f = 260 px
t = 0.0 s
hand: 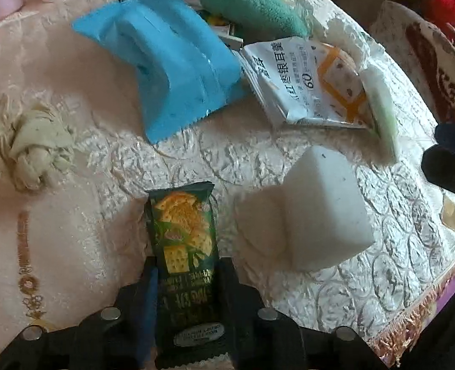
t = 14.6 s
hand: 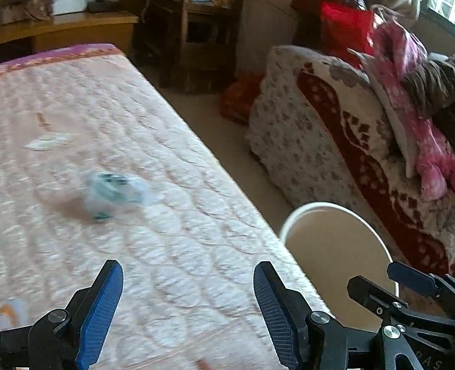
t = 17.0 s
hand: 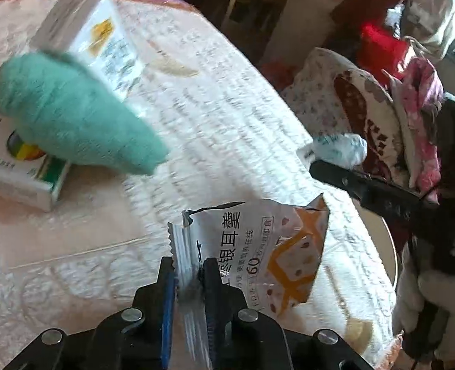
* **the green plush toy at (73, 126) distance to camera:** 0.12 meters
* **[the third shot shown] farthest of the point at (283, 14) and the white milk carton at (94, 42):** the point at (283, 14)
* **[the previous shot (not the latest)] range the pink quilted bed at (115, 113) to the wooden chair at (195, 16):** 1.12 meters
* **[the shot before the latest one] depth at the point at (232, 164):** 1.03 meters
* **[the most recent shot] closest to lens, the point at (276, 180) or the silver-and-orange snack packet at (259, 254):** the silver-and-orange snack packet at (259, 254)
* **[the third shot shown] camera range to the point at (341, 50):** 1.37 meters
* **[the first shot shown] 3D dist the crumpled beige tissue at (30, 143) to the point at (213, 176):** 0.10 meters
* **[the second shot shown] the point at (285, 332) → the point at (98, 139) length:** 0.30 meters
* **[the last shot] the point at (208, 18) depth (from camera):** 1.22 meters
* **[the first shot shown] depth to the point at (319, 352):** 0.06 meters
